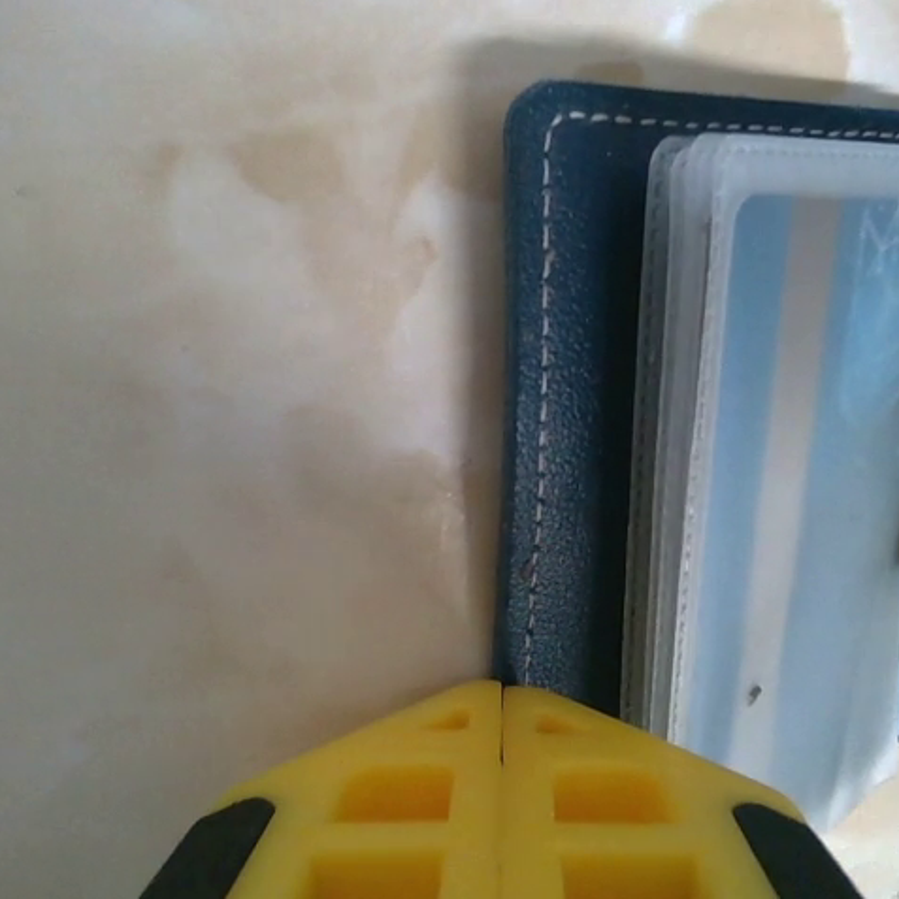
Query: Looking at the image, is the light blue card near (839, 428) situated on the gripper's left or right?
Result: right
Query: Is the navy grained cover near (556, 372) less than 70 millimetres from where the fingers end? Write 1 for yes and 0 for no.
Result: 1
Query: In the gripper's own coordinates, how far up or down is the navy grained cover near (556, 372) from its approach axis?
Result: up by 44 millimetres
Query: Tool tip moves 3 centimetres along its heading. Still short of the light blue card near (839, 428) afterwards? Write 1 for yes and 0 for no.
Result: 0
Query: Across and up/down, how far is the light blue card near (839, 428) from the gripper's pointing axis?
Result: right by 41 millimetres, up by 35 millimetres
